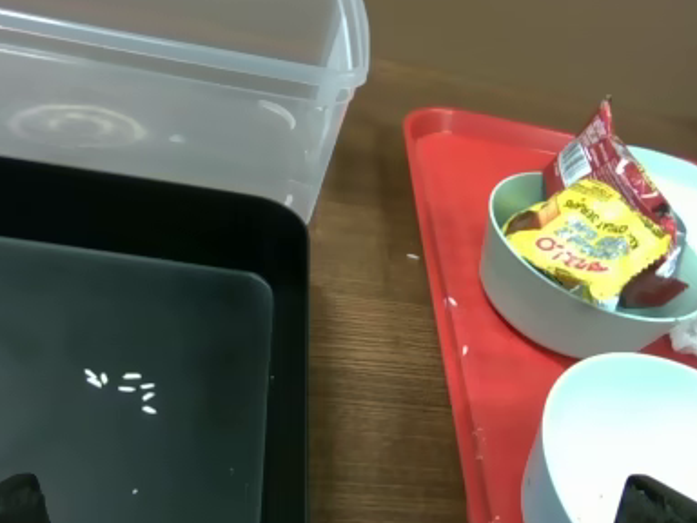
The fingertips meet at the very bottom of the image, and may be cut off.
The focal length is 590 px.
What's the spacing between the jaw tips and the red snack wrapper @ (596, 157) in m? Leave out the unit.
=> 0.277
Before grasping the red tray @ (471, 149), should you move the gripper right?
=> yes
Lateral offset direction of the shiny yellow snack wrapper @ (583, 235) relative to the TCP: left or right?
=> right
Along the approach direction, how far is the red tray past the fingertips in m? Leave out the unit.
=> 0.380
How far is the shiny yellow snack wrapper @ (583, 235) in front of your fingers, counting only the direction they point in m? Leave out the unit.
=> 0.195
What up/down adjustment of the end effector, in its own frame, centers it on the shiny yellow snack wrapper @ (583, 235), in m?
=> down by 0.025
